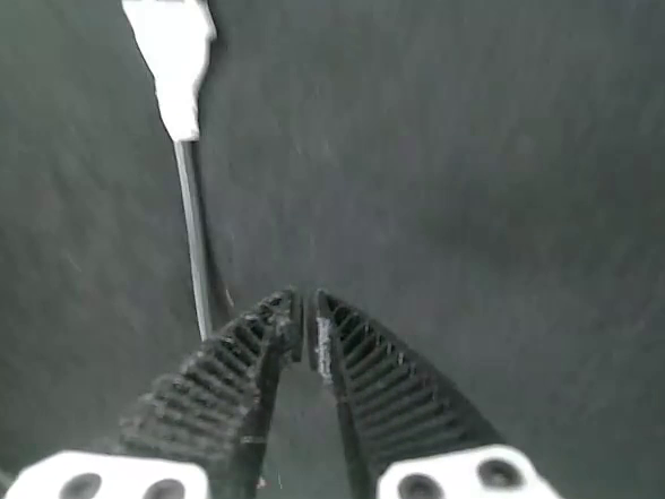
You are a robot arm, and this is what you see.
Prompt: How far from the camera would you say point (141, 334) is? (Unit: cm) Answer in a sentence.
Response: The range from the camera to point (141, 334) is 18.9 cm.

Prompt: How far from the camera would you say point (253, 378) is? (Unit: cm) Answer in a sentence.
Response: The range from the camera to point (253, 378) is 10.0 cm.

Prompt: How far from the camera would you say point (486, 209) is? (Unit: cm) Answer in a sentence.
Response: The range from the camera to point (486, 209) is 17.8 cm.

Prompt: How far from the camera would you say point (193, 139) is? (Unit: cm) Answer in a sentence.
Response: The range from the camera to point (193, 139) is 17.0 cm.

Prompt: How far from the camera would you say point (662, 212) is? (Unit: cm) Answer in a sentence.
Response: The range from the camera to point (662, 212) is 17.9 cm.

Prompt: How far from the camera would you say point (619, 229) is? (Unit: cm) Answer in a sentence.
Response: The range from the camera to point (619, 229) is 18.0 cm.

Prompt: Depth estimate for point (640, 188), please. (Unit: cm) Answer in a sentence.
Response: The depth of point (640, 188) is 17.6 cm.

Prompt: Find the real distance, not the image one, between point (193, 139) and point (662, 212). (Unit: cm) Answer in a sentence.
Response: distance from point (193, 139) to point (662, 212) is roughly 16.3 cm

